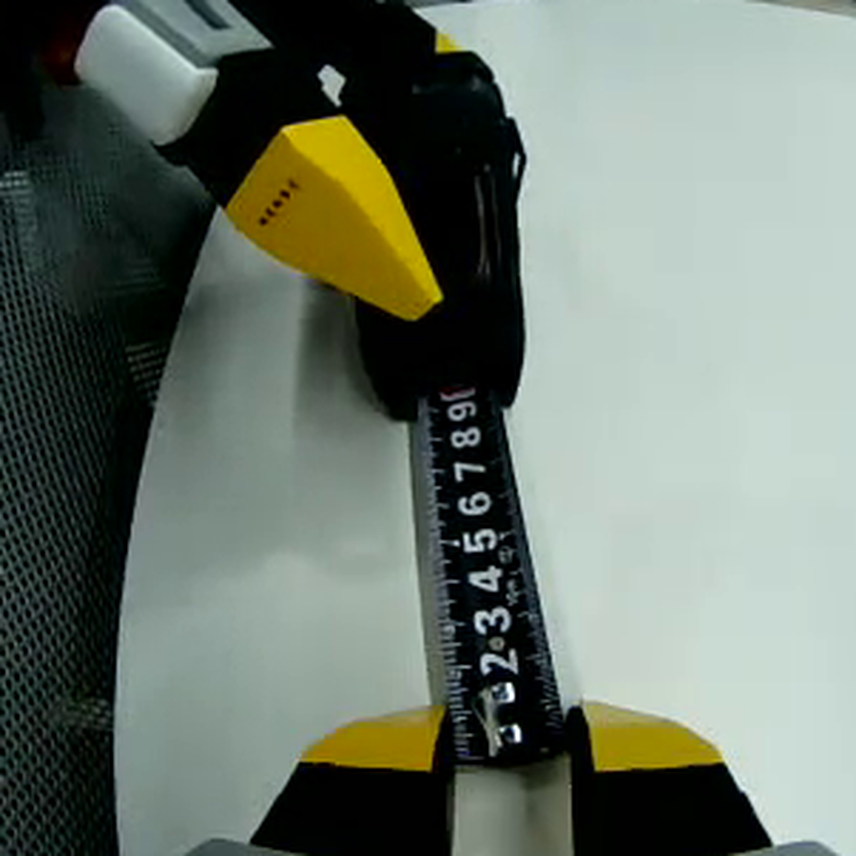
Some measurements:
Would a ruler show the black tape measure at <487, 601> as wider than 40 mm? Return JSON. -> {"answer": false}
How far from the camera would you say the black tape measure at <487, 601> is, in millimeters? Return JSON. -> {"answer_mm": 131}
